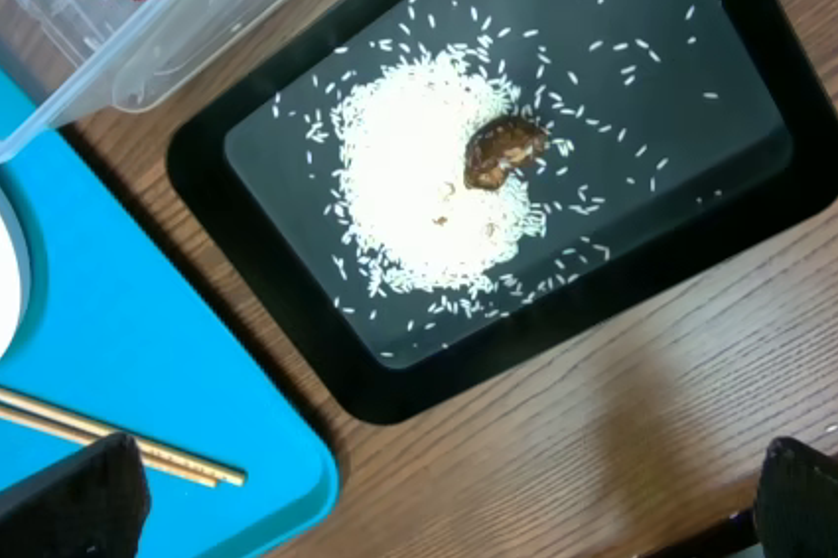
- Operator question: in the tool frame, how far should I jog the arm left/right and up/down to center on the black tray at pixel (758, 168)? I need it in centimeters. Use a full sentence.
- It's 14.7 centimeters to the right and 2.6 centimeters down in the gripper's frame.
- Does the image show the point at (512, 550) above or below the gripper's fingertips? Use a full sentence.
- In the image, the point at (512, 550) is below the gripper's fingertips.
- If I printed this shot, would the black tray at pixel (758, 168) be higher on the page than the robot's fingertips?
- Yes.
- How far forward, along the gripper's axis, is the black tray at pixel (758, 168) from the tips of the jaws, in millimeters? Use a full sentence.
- The remaining forward travel before the fingers are even with the black tray at pixel (758, 168) is 221 millimeters.
